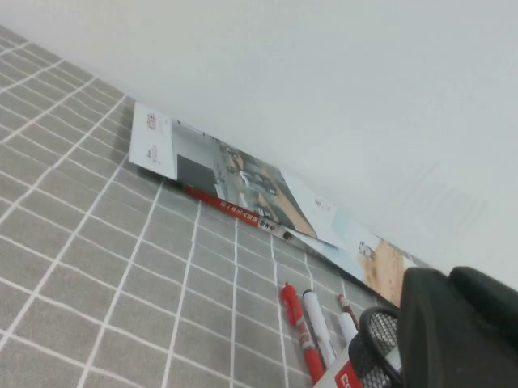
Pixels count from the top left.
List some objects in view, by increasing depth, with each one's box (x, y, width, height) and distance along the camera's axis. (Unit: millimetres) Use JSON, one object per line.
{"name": "black mesh pen holder", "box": [349, 307, 53, 81], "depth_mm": 280}
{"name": "red marker", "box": [281, 282, 44, 102], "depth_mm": 474}
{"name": "white marker", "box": [303, 289, 34, 80], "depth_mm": 482}
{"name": "red marker", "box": [338, 293, 21, 38], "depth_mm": 544}
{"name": "magazine", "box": [130, 103, 284, 203], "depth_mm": 626}

